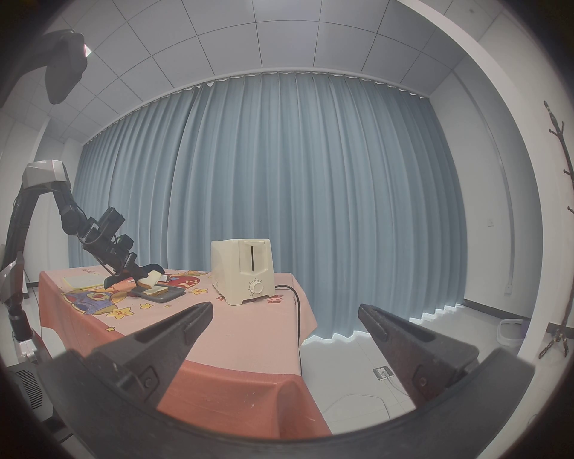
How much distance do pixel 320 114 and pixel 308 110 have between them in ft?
0.450

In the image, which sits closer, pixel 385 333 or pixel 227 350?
pixel 385 333

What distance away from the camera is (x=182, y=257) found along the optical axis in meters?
1.248

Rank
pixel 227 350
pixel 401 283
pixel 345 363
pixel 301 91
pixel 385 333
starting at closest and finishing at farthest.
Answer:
1. pixel 385 333
2. pixel 227 350
3. pixel 345 363
4. pixel 401 283
5. pixel 301 91

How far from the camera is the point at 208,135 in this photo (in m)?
1.314

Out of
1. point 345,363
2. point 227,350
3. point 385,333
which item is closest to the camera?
point 385,333

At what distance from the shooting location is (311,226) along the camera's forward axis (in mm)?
1255

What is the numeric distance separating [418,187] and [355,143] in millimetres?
752

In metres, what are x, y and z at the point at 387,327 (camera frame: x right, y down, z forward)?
(0.055, 0.054, 0.068)

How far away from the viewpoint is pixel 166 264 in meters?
1.218

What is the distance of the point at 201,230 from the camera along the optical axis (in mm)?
1283

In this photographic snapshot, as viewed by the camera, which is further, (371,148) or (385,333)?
(371,148)

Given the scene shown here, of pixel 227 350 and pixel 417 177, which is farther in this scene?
pixel 417 177

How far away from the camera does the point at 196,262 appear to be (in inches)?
49.00

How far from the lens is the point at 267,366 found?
0.520 feet

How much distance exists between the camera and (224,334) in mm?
225

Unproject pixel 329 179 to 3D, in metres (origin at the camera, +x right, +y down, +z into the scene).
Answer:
(0.352, -0.423, 1.253)

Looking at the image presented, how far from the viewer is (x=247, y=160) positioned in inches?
50.71

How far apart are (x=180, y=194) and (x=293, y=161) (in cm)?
107.5

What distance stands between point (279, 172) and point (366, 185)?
30.04 inches

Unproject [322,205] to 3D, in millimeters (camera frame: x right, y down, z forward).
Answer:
(286, -199, 1250)

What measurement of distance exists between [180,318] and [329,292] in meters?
1.286

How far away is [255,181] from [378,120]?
4.671ft
